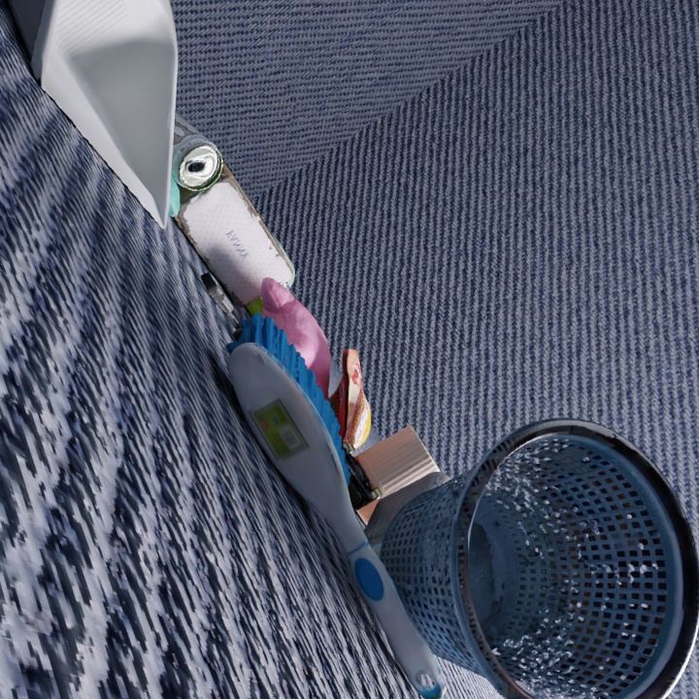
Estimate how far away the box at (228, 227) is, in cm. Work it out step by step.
Endpoints: (218, 180), (290, 287)
Physical span ≈ 15.4 cm
Span in pixels = √((290 − 218)² + (287 − 180)²) = 129 px
Focal length ≈ 890 px
Depth = focal length × physical span ÷ span in pixels = 890 × 15.4 ÷ 129 = 106.2 cm
